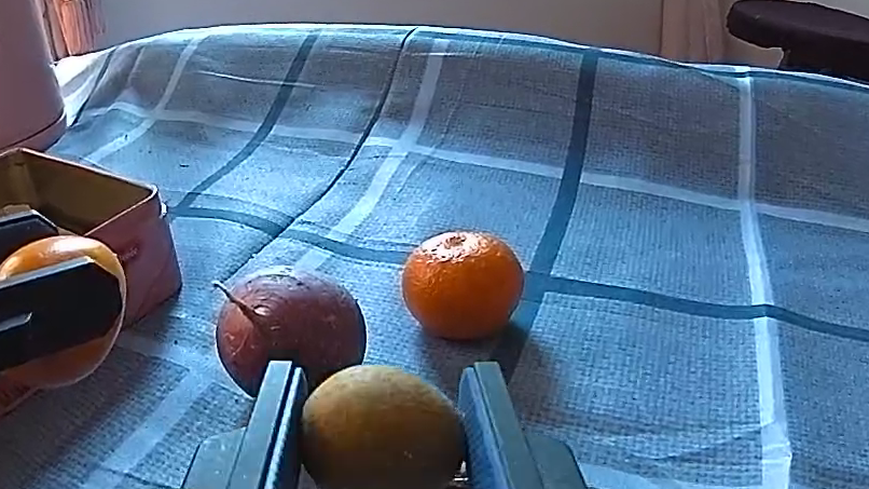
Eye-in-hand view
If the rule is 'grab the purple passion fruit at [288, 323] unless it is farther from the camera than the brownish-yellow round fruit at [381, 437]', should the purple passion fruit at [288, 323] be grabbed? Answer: no
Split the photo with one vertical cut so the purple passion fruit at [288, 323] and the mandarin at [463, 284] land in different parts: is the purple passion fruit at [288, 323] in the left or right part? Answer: left
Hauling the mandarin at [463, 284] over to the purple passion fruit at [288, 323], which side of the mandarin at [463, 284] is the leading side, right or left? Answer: left
